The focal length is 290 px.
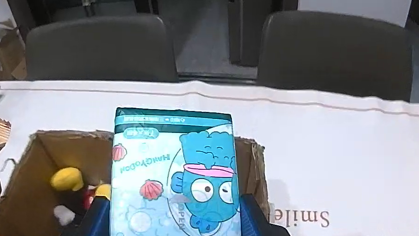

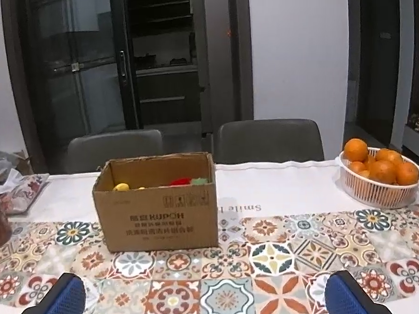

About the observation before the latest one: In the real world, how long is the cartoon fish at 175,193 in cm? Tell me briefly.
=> It measures roughly 4.1 cm.
